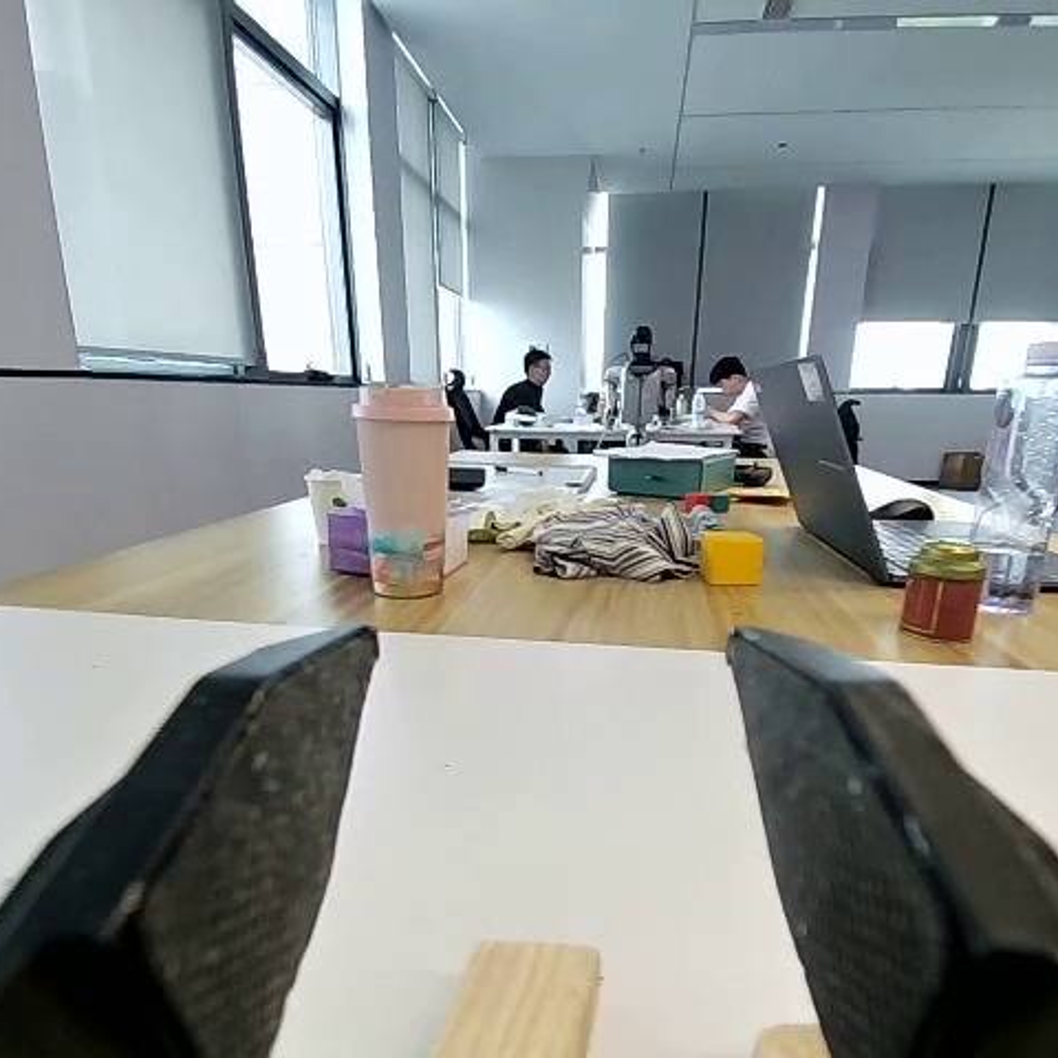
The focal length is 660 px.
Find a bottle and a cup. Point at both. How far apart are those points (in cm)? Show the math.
Bottle: pixel (1037, 406), depth ≈ 49.9 cm
Cup: pixel (406, 419), depth ≈ 52.7 cm
Difference in the image plane ≈ 47.6 cm
Depth difference = 52.7 − 49.9 = 2.8 cm
Straight-line distance = √(difference in the image plane² + depth difference²) = √(47.6² + 2.8²) = 47.7 cm
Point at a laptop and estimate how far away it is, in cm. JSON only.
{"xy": [851, 534], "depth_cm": 65.4}
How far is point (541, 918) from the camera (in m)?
0.204
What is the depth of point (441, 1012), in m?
0.173
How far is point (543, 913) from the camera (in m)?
0.206
